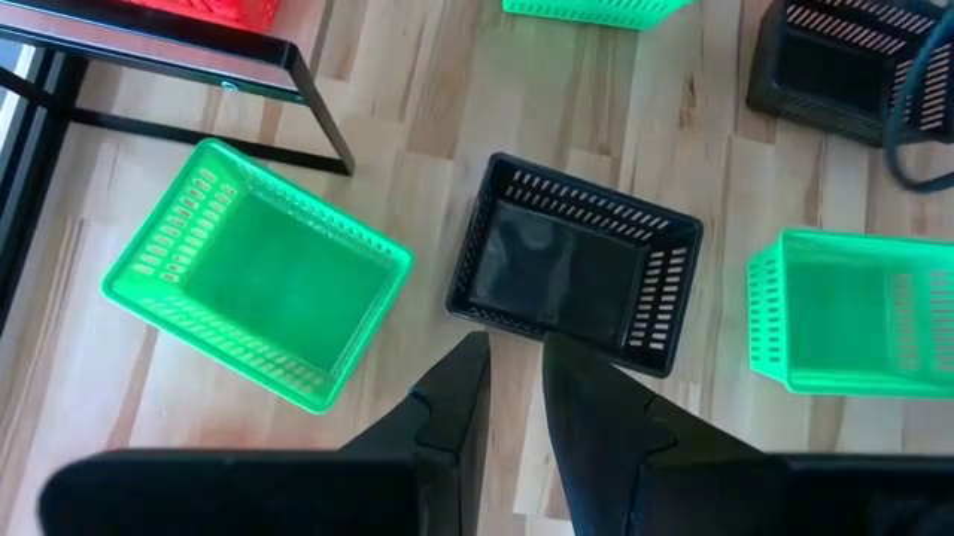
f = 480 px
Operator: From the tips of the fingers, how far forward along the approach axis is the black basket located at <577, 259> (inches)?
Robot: About 10.2 inches
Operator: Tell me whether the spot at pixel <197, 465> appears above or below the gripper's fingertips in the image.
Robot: Below
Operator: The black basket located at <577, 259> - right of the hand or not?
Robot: Yes
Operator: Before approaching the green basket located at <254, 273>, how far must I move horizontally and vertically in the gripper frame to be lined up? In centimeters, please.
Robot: Left: 17.3 centimeters / down: 6.3 centimeters
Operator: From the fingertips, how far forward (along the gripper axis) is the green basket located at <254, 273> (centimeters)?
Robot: About 22.6 centimeters
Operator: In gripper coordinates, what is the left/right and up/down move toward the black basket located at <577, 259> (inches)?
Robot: Right: 2.5 inches / down: 2.5 inches
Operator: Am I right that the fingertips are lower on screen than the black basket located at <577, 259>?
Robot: Yes
